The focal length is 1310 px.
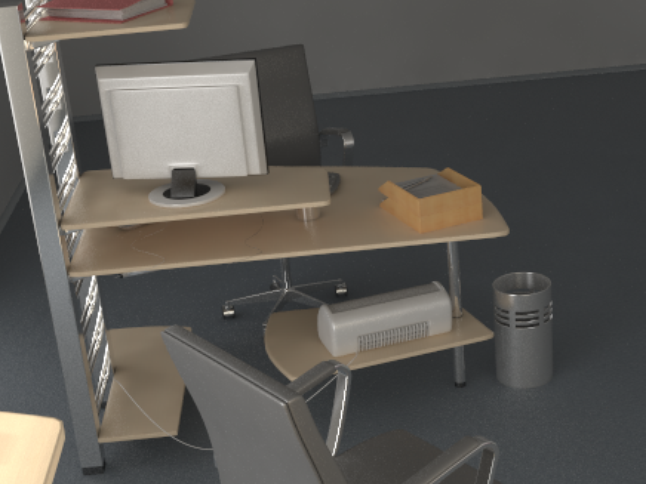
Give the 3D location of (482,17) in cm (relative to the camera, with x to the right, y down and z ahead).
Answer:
(103, -145, 850)

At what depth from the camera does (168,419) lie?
174 inches

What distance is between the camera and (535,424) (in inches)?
175

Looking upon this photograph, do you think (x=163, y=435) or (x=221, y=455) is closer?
(x=221, y=455)

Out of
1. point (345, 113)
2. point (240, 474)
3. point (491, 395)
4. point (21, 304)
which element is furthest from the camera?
point (345, 113)

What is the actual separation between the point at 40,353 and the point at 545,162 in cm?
301

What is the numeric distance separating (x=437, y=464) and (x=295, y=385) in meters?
0.53

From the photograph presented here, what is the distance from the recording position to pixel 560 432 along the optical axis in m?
4.37

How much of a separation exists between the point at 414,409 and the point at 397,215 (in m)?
0.75

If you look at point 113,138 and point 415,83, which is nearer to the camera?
point 113,138

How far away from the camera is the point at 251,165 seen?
419cm

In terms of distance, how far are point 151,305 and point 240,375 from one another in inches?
121

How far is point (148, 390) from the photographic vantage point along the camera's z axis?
465 cm

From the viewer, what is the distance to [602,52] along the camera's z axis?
861cm

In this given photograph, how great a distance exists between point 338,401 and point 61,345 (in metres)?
1.27

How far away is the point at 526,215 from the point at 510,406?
1.91 meters

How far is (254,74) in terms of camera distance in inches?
162

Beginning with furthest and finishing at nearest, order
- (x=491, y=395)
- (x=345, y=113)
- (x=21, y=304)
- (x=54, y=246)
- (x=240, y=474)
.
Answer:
(x=345, y=113)
(x=21, y=304)
(x=491, y=395)
(x=54, y=246)
(x=240, y=474)

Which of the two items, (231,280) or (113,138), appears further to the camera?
(231,280)

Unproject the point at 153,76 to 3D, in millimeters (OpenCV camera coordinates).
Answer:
(-526, -514, 4138)

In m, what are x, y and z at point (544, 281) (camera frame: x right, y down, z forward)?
(0.80, 0.14, 4.69)

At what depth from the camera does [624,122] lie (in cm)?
758

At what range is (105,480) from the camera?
4.36 metres
